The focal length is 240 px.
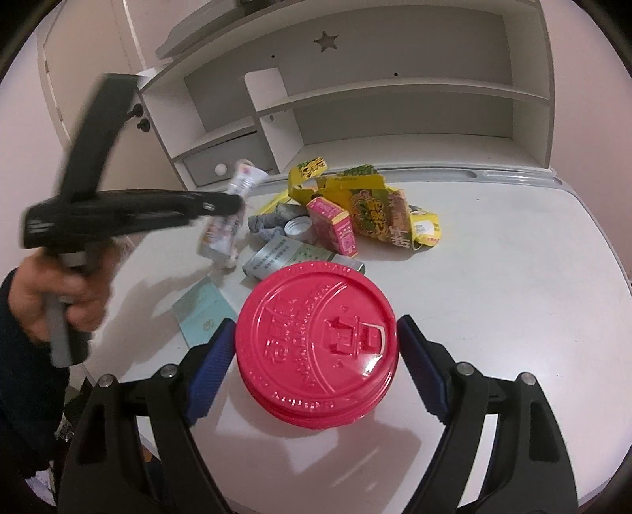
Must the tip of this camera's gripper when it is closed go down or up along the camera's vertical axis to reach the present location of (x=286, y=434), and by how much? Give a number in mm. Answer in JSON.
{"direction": "down", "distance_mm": 80}

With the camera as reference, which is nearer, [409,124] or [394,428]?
[394,428]

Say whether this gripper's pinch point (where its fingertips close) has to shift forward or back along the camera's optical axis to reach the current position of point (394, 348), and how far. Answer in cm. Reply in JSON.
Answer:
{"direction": "back", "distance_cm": 4.2}

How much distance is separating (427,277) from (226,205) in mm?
175

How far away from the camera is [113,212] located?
0.087m

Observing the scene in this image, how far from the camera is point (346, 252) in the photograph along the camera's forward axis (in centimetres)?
21.5

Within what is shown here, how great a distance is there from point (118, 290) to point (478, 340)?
0.494 m

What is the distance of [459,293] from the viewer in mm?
170

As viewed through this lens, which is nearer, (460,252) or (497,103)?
(460,252)

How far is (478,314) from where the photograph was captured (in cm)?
15.2

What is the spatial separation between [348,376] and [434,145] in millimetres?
425

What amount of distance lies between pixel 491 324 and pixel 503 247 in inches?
3.50

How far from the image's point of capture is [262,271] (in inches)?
8.50

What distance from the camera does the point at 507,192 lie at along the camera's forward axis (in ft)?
0.771

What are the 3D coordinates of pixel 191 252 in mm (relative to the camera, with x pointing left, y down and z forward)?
(184, -11, 323)

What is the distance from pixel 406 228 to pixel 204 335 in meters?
0.197

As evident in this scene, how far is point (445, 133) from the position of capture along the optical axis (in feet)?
1.310

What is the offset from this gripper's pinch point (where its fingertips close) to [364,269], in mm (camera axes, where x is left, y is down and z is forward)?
(-40, -28, 81)

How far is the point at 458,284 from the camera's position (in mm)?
176

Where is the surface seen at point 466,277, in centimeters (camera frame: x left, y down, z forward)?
(-12.6, 1.5, 17.8)

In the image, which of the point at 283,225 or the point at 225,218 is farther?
the point at 283,225

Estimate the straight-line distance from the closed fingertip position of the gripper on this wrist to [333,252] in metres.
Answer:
0.097

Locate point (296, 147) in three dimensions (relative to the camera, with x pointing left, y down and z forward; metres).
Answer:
(0.044, -0.237, 0.476)

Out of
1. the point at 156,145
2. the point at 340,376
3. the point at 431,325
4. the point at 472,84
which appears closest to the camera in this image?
the point at 340,376

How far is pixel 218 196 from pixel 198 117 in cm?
51.0

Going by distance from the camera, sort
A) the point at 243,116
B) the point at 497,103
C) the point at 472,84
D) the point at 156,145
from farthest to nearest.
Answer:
the point at 156,145
the point at 243,116
the point at 497,103
the point at 472,84

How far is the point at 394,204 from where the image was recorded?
7.04 inches
